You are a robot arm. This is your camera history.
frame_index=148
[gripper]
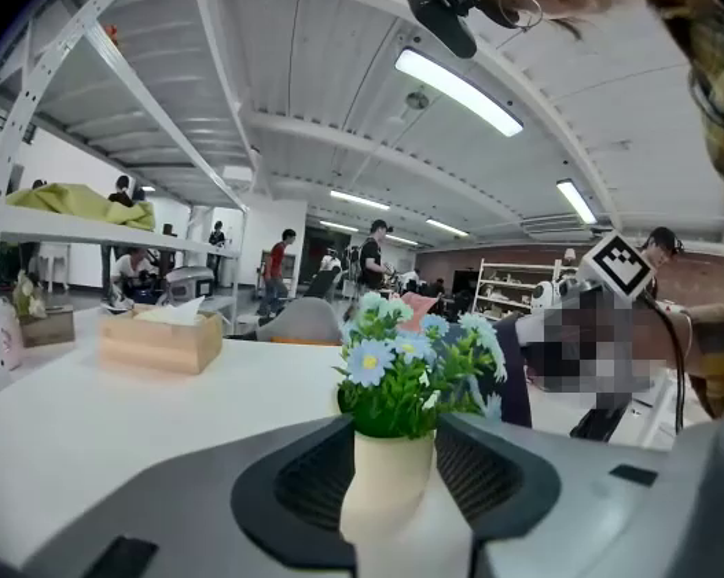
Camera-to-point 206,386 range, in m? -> Measured from the camera, point 206,386 is 0.27 metres away.
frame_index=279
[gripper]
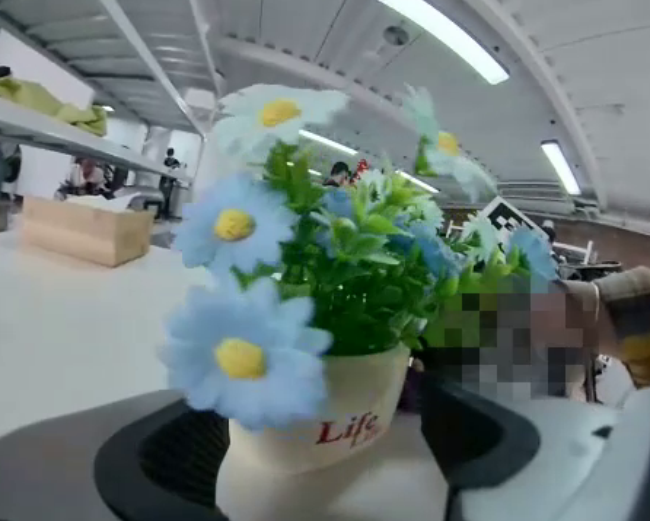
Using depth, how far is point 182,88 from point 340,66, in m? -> The estimated distance from point 340,66 to point 182,88 is 1.83 metres.
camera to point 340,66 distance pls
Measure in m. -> Seen from the camera, point 340,66 lies at a depth of 2.26 metres.
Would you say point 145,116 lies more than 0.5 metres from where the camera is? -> yes
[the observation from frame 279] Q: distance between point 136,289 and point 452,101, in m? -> Between point 136,289 and point 452,101, the distance is 3.35 metres.
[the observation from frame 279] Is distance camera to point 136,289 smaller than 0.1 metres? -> no
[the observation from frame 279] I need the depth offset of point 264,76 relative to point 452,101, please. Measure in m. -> Relative to point 452,101, point 264,76 is further back by 0.60 metres.
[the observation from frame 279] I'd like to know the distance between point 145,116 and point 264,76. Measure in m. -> The actual distance between point 145,116 and point 264,76 is close to 2.26 metres.
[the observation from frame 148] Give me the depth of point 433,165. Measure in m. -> The distance between the lens and point 433,165 is 2.95 metres.
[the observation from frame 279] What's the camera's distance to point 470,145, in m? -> Point 470,145 sits 2.95 metres from the camera.
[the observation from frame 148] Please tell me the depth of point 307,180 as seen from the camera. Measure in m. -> The range from the camera to point 307,180 is 4.45 metres.
